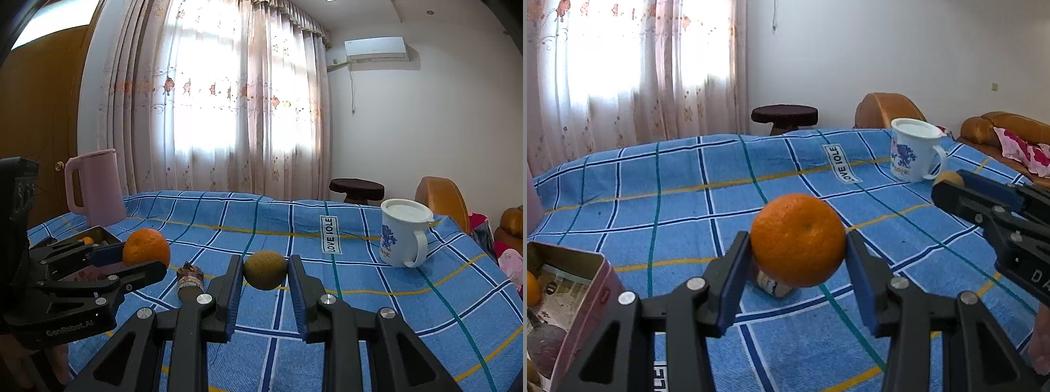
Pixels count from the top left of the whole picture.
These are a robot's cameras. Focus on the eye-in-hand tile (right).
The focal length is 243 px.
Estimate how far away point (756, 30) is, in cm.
222.7
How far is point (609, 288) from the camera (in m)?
0.137
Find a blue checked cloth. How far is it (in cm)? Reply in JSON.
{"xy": [686, 198], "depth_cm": 32.7}
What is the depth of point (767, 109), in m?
2.194
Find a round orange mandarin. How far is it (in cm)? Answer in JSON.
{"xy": [798, 240], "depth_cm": 9.9}
